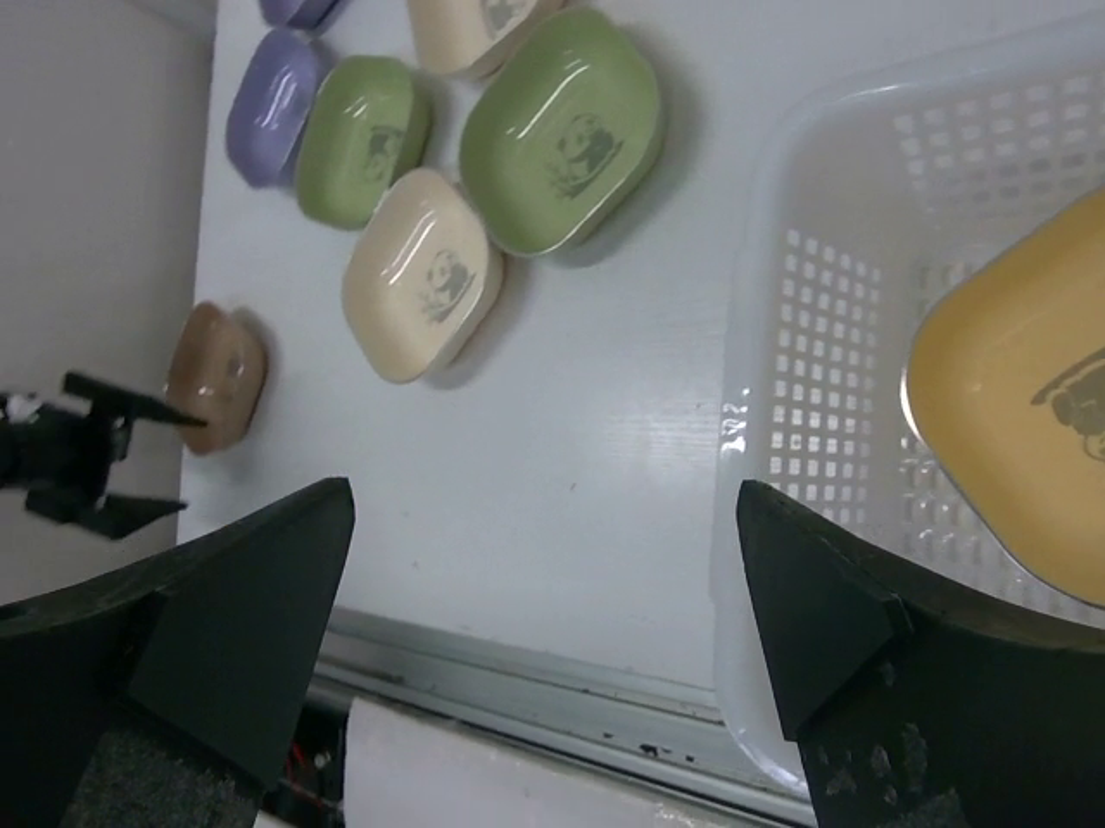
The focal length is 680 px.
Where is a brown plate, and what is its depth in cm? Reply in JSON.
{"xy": [1007, 363], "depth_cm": 27.2}
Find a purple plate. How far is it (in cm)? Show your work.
Pixel: (273, 102)
Endpoints: (249, 183), (295, 37)
Apparent size = √((295 − 249)² + (183 − 37)²) = 153 px
True size ≈ 14.9 cm
Depth = focal length × true size / apparent size = 680 × 14.9 / 153 = 66.2 cm
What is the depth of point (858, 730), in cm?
8.7
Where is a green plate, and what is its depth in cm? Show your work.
Pixel: (565, 130)
Endpoints: (483, 216), (637, 53)
Apparent size = √((637 − 483)² + (216 − 53)²) = 224 px
True size ≈ 14.4 cm
Depth = focal length × true size / apparent size = 680 × 14.4 / 224 = 43.7 cm
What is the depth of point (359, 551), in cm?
56.2
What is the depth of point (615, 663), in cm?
40.9
